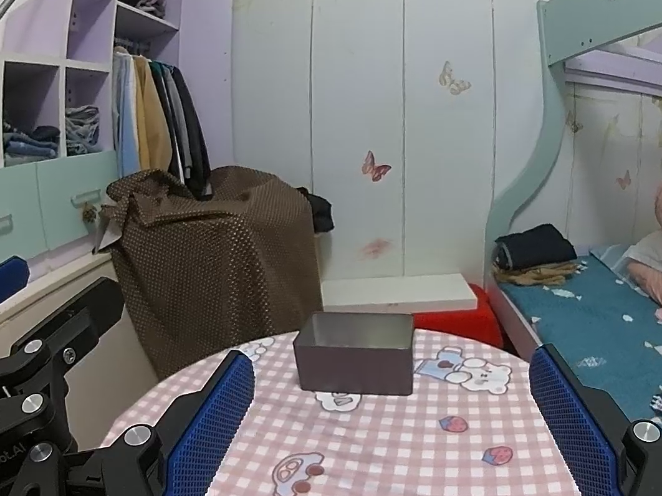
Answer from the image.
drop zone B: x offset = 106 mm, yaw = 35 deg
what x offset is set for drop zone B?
The x offset for drop zone B is 106 mm.

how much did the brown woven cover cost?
can't tell from the photo

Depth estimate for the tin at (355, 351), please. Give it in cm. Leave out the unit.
43.9

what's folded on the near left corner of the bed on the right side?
It's a small stack of folded clothes or fabric, dark on top and tan below.

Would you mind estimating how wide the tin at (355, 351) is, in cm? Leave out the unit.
14.2

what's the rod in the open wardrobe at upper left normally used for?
hanging clothes

